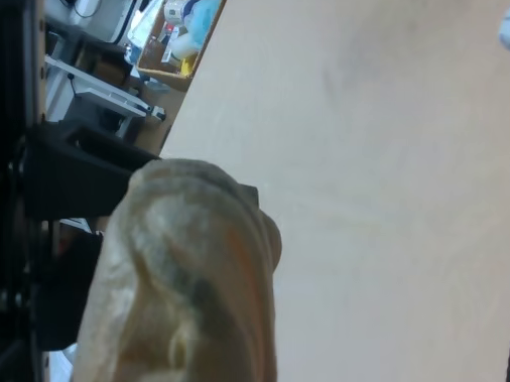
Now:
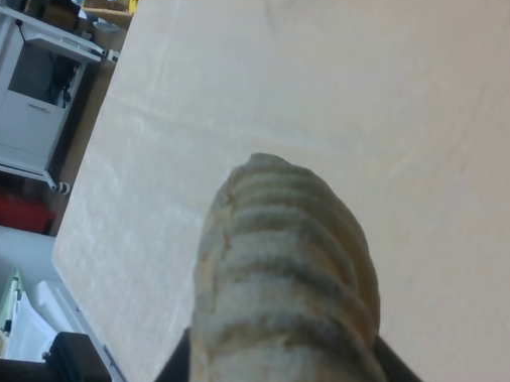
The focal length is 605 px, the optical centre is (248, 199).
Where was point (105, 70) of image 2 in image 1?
[149, 125]
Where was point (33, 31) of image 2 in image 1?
[84, 85]
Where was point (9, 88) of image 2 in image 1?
hidden
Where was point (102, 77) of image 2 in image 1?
[146, 131]
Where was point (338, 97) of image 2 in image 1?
[396, 172]
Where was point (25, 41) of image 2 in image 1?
[75, 94]
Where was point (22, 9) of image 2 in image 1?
[74, 63]
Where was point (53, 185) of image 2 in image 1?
[90, 232]
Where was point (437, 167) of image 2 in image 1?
[499, 249]
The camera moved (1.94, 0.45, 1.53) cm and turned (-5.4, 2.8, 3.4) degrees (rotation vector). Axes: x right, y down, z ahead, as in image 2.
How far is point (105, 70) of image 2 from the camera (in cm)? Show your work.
Match in image 1: (149, 125)
Lens distortion: small
With the camera's turn undone = (149, 125) rotated by (5.4, -2.8, -3.4) degrees = (110, 72)
Parallax in x = 110 - 105 = 5 px, too small to triangulate
Depth ≈ 346.6 cm
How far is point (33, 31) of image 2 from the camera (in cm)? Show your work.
Match in image 1: (84, 85)
Lens distortion: small
With the camera's turn undone = (84, 85) rotated by (5.4, -2.8, -3.4) degrees = (39, 34)
Parallax in x = 39 - 33 = 6 px, too small to triangulate
Depth ≈ 344.6 cm
